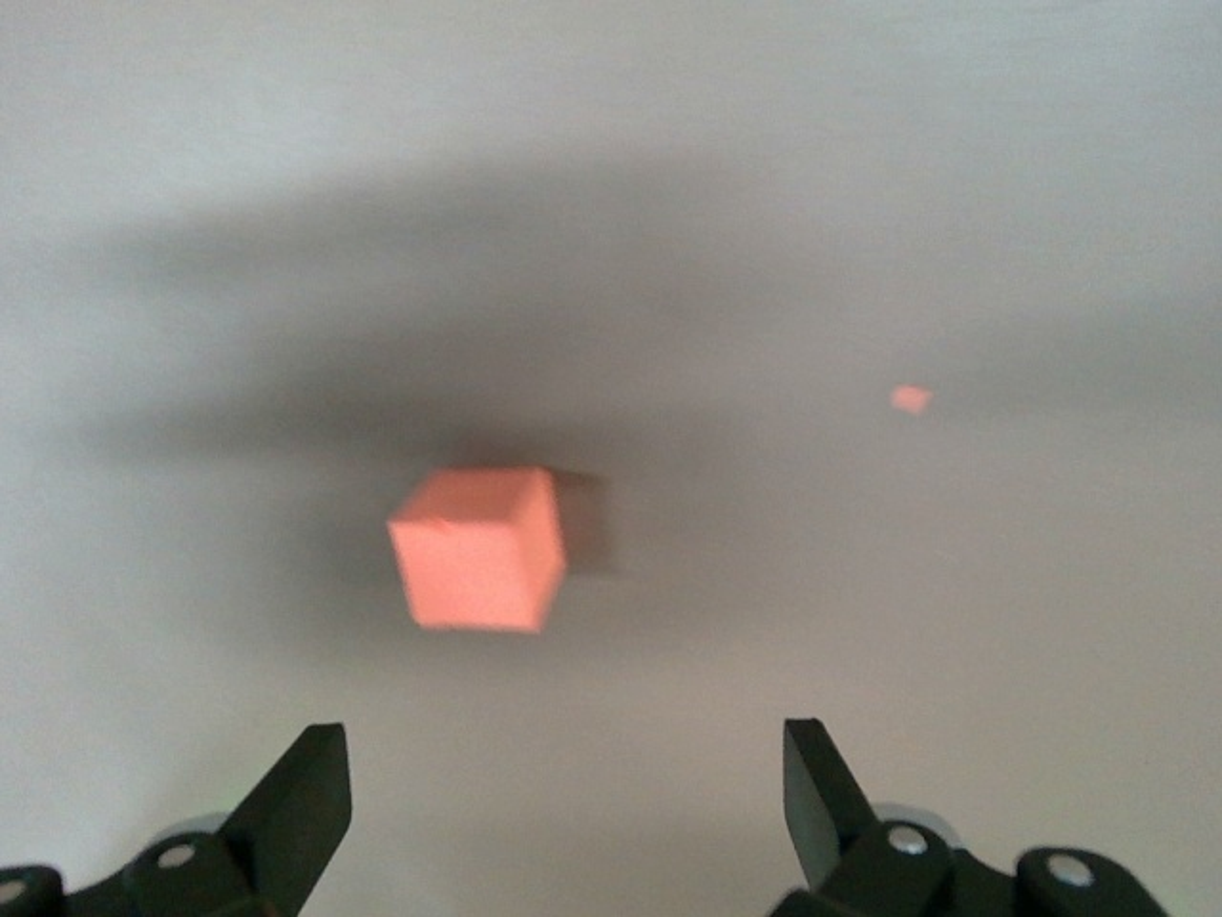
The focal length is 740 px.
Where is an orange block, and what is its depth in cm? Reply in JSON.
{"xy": [478, 543], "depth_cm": 33.4}
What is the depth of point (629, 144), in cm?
31.0
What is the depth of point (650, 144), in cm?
30.9
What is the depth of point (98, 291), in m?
0.391
